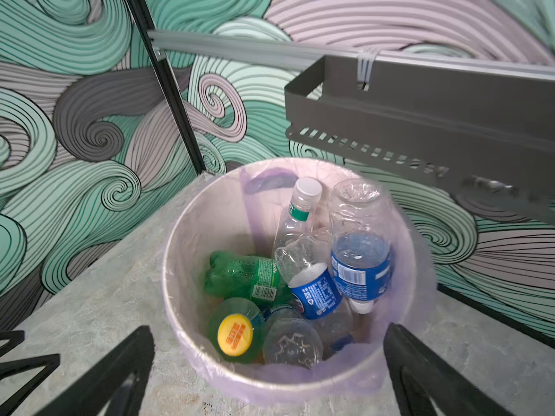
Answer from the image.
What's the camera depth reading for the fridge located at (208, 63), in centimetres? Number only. Not in the image
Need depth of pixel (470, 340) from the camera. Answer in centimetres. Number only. 44.5
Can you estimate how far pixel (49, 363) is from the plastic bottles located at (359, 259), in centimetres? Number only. 38.7
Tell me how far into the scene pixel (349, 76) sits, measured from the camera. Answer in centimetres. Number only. 33.7
